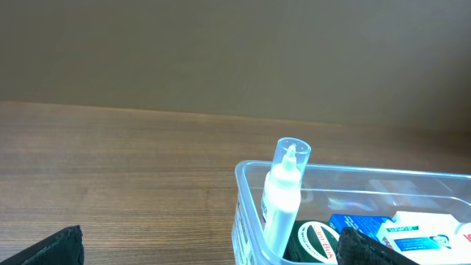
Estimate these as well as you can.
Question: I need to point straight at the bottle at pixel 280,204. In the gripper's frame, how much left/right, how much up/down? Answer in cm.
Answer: Right: 6.1 cm, then down: 7.5 cm

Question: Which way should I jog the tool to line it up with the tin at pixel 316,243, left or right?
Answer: Right

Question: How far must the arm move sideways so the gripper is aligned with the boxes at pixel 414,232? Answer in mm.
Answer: Right: 210 mm

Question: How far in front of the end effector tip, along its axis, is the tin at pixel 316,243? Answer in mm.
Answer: 138 mm

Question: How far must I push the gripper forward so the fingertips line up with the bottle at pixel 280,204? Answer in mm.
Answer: 115 mm

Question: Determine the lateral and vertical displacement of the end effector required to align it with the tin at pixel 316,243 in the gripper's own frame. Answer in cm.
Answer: Right: 11.3 cm, then down: 14.6 cm

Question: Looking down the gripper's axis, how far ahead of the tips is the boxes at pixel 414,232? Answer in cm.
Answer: 13.4 cm

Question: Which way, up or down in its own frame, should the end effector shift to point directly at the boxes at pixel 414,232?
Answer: Down

